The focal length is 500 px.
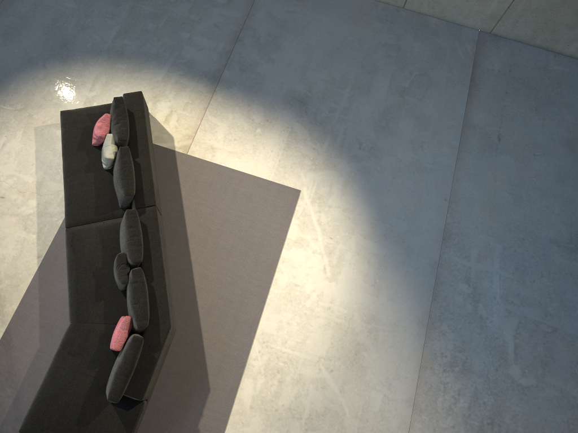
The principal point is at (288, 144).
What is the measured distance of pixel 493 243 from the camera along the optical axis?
6.31 m

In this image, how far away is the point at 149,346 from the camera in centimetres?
500

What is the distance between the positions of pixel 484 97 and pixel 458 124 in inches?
25.5

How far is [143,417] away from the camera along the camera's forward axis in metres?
5.22

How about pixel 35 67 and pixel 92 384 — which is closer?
pixel 92 384

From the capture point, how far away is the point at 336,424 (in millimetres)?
5336

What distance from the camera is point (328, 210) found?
20.8 ft

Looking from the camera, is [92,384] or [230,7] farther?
[230,7]

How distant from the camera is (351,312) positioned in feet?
19.1

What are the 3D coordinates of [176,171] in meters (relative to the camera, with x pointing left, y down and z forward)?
(1.45, 0.35, 6.39)

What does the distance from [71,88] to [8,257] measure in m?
2.34

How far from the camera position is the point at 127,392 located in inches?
190

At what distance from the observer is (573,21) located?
23.1ft

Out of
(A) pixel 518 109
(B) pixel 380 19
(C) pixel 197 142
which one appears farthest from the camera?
(B) pixel 380 19

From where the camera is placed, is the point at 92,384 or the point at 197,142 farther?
the point at 197,142

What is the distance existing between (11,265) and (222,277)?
245 cm

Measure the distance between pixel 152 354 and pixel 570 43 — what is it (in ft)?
23.3

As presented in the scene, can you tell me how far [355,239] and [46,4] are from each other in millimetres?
5635

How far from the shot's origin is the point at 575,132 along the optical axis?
709 centimetres

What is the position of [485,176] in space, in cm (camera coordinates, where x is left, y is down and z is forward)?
(-266, 43, 670)

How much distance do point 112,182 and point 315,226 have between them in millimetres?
2524

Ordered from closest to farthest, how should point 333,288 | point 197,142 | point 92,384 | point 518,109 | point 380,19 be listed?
point 92,384, point 333,288, point 197,142, point 518,109, point 380,19

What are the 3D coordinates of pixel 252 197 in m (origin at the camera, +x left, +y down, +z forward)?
(0.47, 0.68, 6.33)
